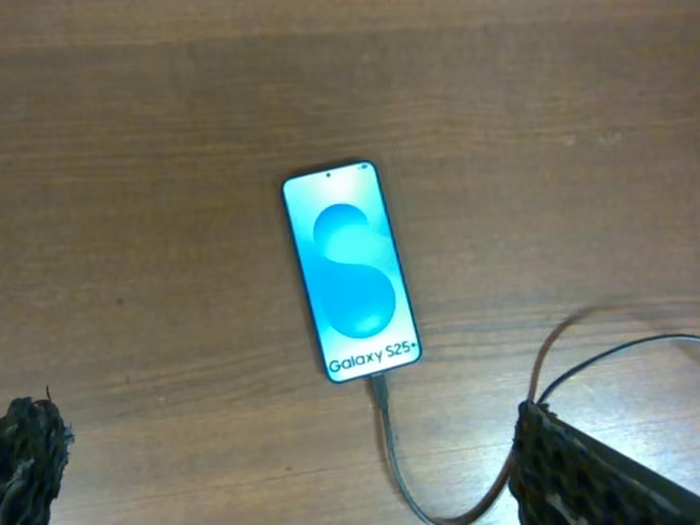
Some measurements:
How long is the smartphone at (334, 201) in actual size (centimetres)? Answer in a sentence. The longest visible dimension of the smartphone at (334, 201) is 15.7 cm.
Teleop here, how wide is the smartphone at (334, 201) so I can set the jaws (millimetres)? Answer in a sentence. To grasp the smartphone at (334, 201), the gripper must open about 74 mm.
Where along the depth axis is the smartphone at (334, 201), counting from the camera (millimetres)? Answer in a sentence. From the lens, the smartphone at (334, 201) is about 358 mm away.
